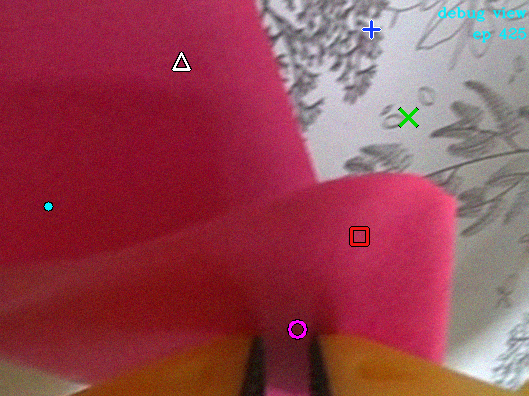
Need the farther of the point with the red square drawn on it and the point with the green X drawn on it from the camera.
point with the green X drawn on it
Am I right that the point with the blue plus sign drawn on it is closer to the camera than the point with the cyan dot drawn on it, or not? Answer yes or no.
No
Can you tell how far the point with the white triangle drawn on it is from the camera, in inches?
3.4
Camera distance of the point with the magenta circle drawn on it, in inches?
3.9
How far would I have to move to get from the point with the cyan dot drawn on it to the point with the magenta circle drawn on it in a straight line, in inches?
1.5
